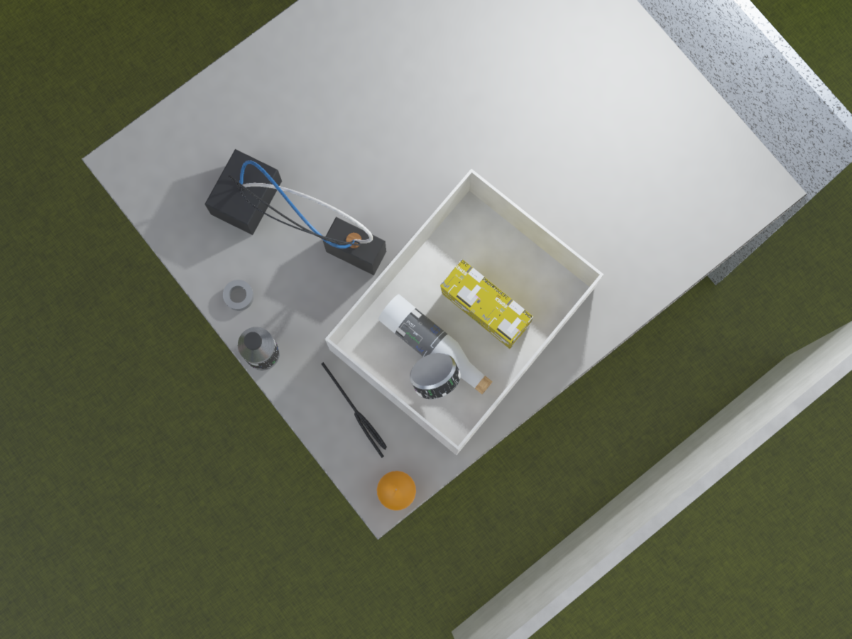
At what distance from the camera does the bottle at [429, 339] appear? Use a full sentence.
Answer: The z-distance from the camera to the bottle at [429, 339] is 228cm.
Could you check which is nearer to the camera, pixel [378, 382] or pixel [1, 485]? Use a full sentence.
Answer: Measured from the camera, the closer of pixel [378, 382] and pixel [1, 485] is pixel [378, 382].
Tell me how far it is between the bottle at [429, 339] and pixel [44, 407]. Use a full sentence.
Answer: distance from the bottle at [429, 339] to pixel [44, 407] is roughly 125cm
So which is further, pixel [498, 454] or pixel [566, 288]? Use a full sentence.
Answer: Comparing pixel [566, 288] and pixel [498, 454], the more distant object is pixel [498, 454].
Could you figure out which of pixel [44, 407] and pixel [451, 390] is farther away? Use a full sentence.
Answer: Given pixel [44, 407] and pixel [451, 390], the farther one from the lens is pixel [44, 407].
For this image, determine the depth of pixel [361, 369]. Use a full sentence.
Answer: Pixel [361, 369] has a depth from the camera of 222cm.
